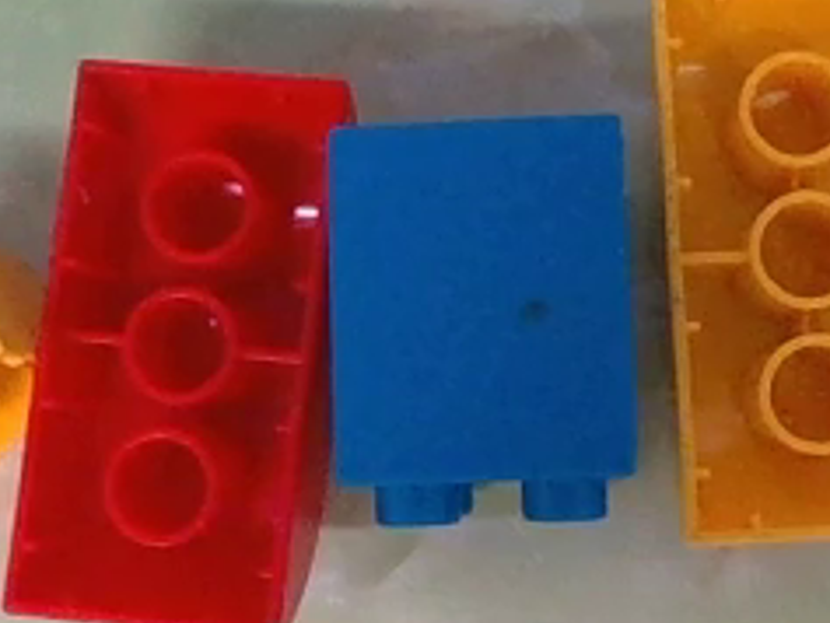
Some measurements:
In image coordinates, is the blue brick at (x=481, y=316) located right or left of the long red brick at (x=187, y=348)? Right.
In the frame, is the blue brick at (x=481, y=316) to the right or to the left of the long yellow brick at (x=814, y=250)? Left.
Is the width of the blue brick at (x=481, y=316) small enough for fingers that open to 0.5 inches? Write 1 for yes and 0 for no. 0
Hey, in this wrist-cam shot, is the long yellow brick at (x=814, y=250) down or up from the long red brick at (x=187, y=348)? Up.
